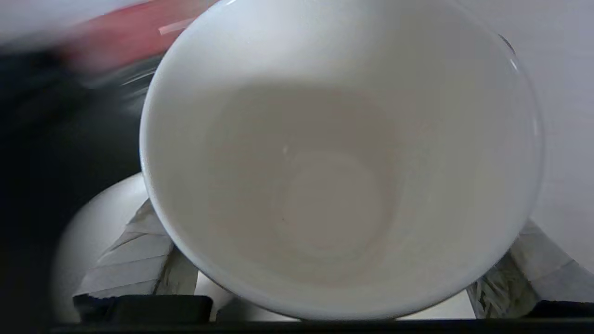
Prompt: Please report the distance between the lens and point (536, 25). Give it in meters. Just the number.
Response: 0.249

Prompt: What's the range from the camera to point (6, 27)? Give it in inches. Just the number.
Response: 11.2

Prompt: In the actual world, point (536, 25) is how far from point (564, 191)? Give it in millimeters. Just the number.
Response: 146

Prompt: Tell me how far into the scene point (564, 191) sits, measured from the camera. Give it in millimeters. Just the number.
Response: 201

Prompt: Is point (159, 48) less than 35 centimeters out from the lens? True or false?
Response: True

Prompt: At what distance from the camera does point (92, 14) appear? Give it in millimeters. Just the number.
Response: 284

